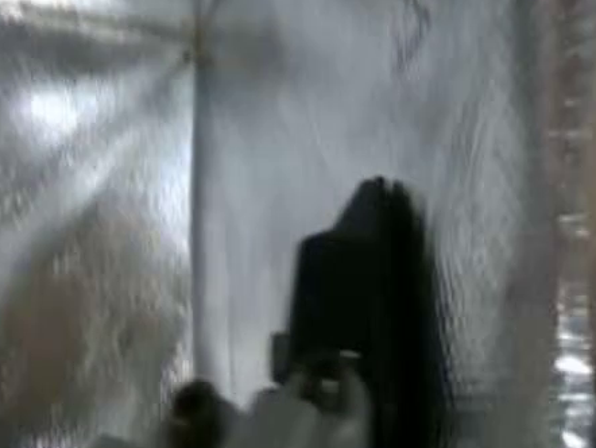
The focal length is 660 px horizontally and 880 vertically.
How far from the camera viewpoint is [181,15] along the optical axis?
304 millimetres

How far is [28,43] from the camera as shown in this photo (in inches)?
11.85

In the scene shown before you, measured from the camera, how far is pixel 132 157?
0.301 metres

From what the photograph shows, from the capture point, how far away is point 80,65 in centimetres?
30.4

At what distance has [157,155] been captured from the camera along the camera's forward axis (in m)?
0.301

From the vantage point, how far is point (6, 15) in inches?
11.81

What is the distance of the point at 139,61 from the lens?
0.311 meters
